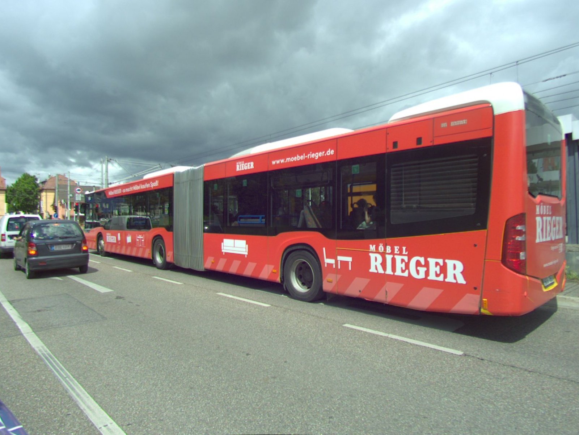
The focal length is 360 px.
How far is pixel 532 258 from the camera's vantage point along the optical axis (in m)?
4.13

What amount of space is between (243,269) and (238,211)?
4.41 metres

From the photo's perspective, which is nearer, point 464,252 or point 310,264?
point 464,252

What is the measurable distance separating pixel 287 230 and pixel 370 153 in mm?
2137

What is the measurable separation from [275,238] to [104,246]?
1046 centimetres

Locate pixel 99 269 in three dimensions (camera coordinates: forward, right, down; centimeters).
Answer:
(1124, -606, 162)

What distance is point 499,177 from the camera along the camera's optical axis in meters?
4.21

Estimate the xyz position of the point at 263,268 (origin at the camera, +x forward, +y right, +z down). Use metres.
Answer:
(7.09, -0.53, 0.97)

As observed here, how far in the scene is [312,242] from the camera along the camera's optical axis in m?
6.21

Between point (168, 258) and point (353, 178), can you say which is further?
point (168, 258)

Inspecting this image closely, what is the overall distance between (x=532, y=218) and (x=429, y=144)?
1426 mm

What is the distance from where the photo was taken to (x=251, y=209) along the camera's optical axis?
1097 centimetres

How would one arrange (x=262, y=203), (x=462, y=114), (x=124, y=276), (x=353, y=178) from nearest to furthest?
(x=462, y=114) → (x=353, y=178) → (x=124, y=276) → (x=262, y=203)

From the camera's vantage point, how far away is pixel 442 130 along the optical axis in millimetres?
4659

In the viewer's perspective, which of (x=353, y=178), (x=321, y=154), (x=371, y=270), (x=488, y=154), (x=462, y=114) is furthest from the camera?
(x=353, y=178)

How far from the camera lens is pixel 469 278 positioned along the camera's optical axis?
4.40m

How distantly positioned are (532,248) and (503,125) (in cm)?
136

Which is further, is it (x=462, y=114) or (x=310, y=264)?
(x=310, y=264)

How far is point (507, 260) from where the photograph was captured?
4.17 m

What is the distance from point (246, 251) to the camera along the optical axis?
295 inches

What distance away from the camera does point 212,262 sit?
847 cm

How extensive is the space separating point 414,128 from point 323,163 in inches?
63.8

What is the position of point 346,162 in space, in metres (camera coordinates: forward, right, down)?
(5.77, 0.89, -0.84)
